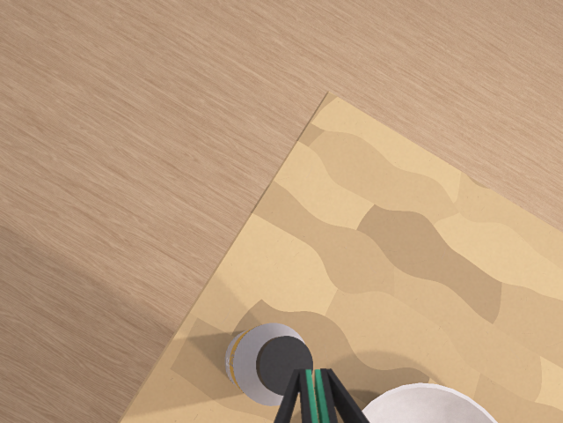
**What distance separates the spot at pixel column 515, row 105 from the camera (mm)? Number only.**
1509

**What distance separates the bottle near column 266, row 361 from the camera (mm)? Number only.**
189

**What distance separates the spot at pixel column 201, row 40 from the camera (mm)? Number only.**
1247

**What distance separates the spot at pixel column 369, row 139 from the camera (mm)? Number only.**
410

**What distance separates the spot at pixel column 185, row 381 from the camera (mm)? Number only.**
280

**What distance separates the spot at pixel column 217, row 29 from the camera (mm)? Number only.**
1282

